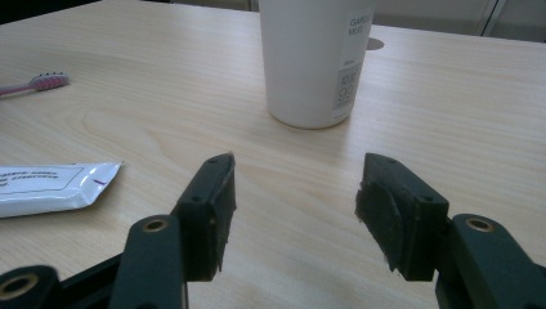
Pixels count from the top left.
Query: If I'm looking through this camera, how far away is the point at (479, 46)? Round it.
Result: 33 cm
Query: Give me the range from the camera to the white cup at (312, 58). Round it.
Result: 17 cm
Query: What distance separates the white cup at (312, 58) from the point at (437, 52)? Round it.
Result: 23 cm
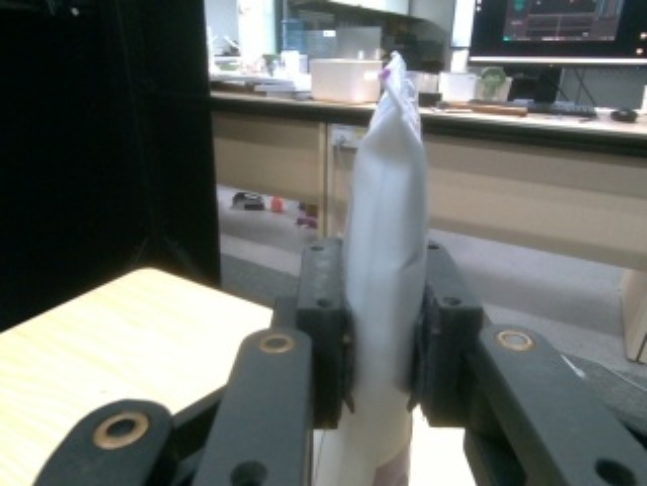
Query: If I'm looking through this camera, how far away is the point at (544, 102)? Round it.
Result: 162 cm
Query: Give me the range from the camera to the tube at (389, 233). Round it.
Result: 8 cm
Query: What distance separates the point at (585, 57) from the tube at (389, 233)? Round it.
Result: 172 cm
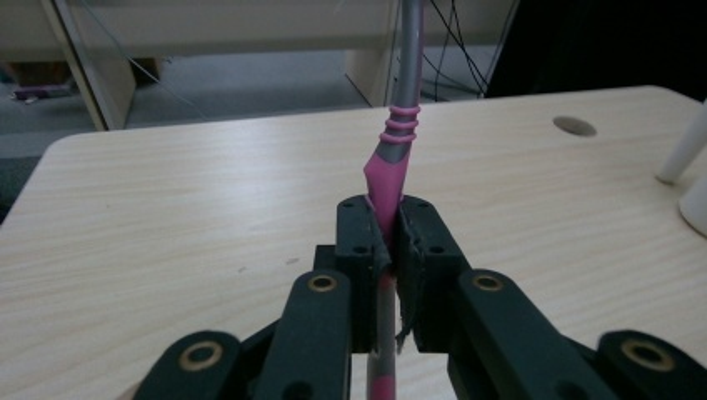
Query: If I'm looking through this camera, how far away is the toothbrush at (394, 157)? Round it.
Result: 9 cm
Query: Give me the range from the camera to the point at (170, 92). Round it.
Result: 169 cm
Query: What distance separates the toothbrush at (394, 157) from the point at (182, 299)? Round it.
Result: 18 cm
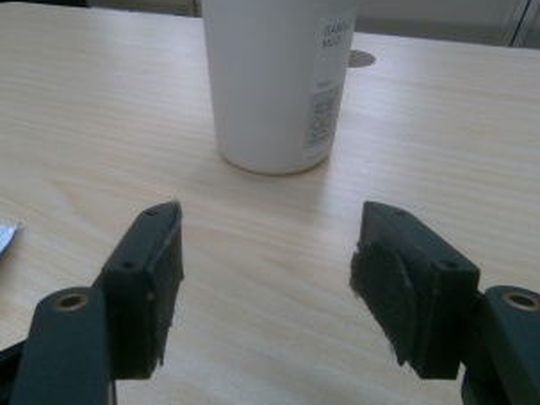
Query: If I'm looking through this camera, how far away is the point at (515, 111)? Round it.
Result: 28 cm
Query: Give me the range from the camera to the point at (483, 95). Round it.
Result: 30 cm
Query: What distance separates the point at (261, 364) from the point at (123, 20)? Round it.
Result: 46 cm
